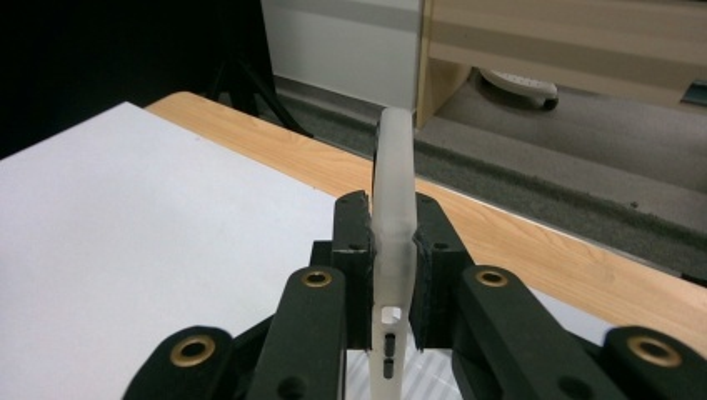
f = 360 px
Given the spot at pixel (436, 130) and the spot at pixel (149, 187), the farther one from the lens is the spot at pixel (436, 130).
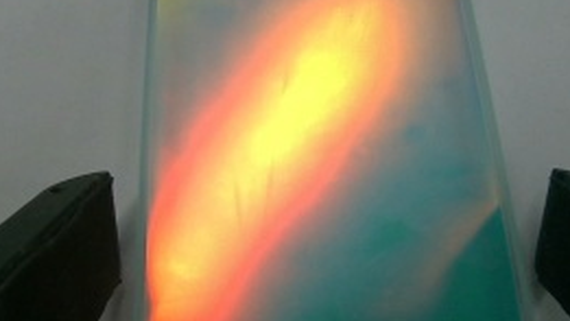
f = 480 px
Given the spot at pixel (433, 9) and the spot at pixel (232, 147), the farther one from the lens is the spot at pixel (433, 9).
